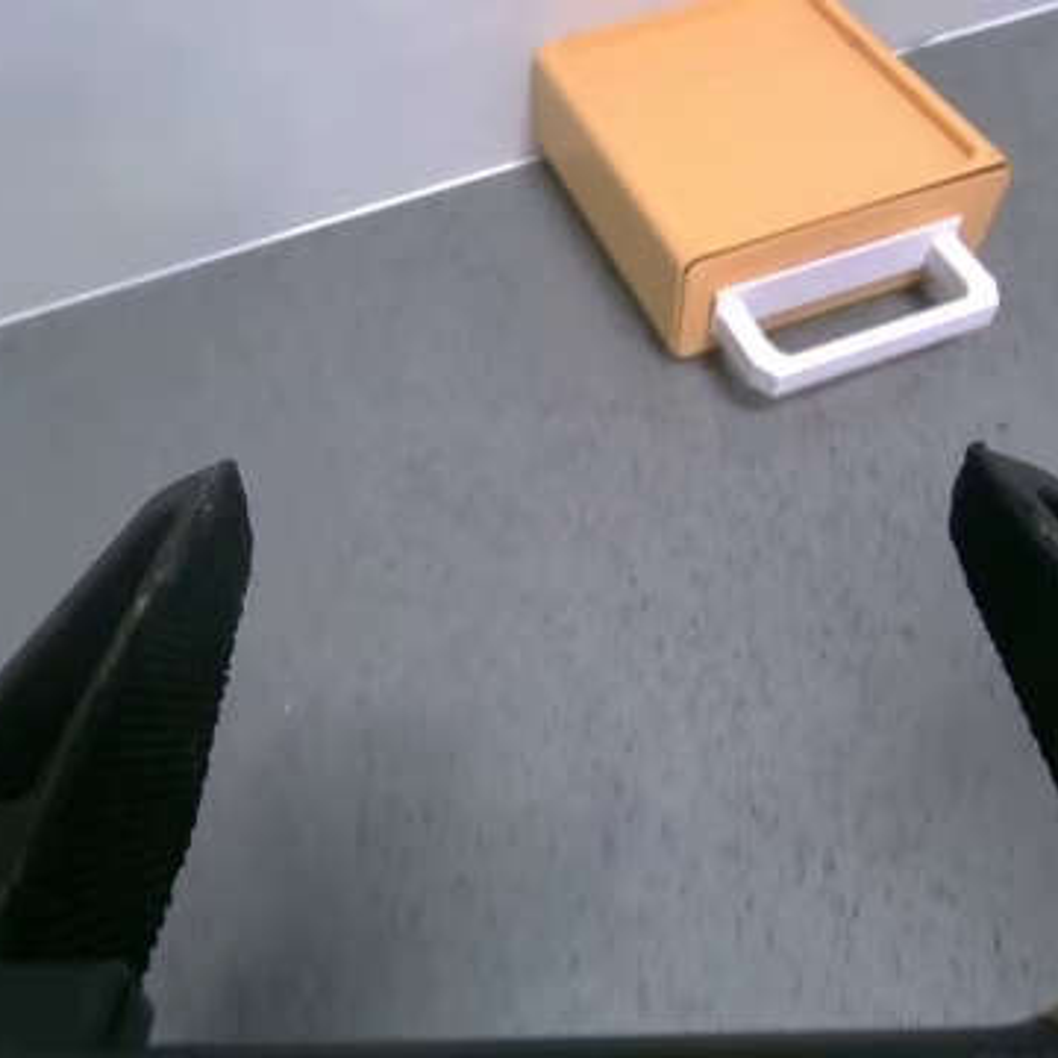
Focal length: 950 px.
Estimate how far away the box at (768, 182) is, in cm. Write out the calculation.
True size ≈ 20.8 cm
Edges: (604, 240), (959, 117)
Size in pixels = √((959 - 604)² + (240 - 117)²) = 376 px
Distance from the camera = focal length · true size / size in pixels = 950 · 20.8 / 376 = 52.6 cm
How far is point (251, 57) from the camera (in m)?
0.53
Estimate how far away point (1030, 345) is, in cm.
53.6
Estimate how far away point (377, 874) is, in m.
0.40
